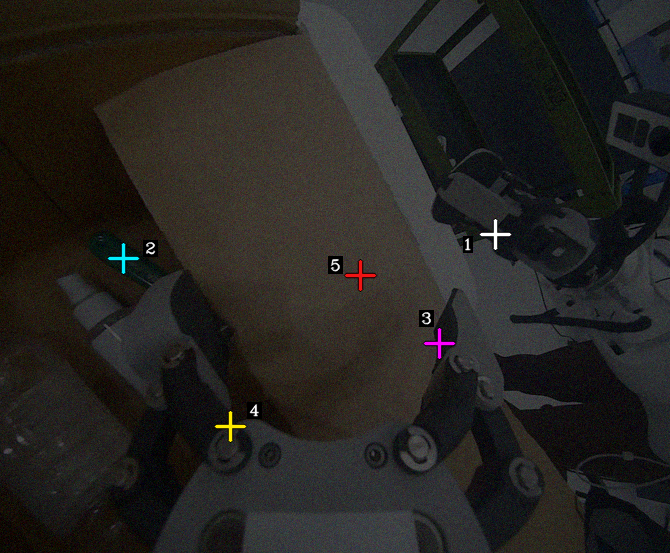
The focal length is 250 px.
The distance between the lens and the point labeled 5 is 5.6 inches.
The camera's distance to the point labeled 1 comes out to 7.1 inches.
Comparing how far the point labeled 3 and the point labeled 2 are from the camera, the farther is the point labeled 2.
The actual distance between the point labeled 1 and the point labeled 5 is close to 4.6 inches.
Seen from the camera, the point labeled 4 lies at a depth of 2.4 inches.
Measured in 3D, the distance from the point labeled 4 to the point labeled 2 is 8.1 inches.
